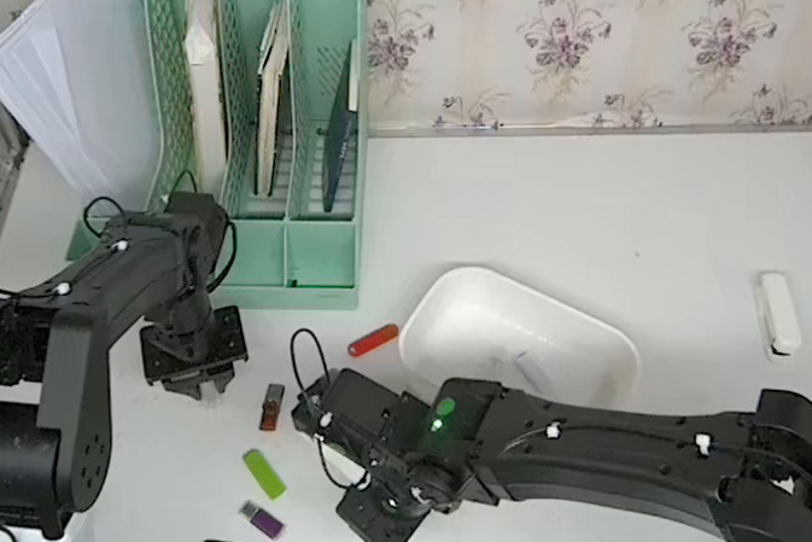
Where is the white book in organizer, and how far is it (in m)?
(204, 112), 1.009 m
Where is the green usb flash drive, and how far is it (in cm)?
(267, 477), 91.2 cm
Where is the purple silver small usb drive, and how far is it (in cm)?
(264, 520), 88.5 cm
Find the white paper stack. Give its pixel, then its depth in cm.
(100, 111), 99.2 cm
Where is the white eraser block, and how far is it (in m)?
(780, 309), 1.010 m
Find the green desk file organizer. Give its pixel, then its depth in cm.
(255, 104), 102.8 cm
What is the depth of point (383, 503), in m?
0.736
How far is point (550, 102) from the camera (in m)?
1.253
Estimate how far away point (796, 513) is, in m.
0.467
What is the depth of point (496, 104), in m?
1.252
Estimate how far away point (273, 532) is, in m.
0.876
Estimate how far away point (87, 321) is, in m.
0.541
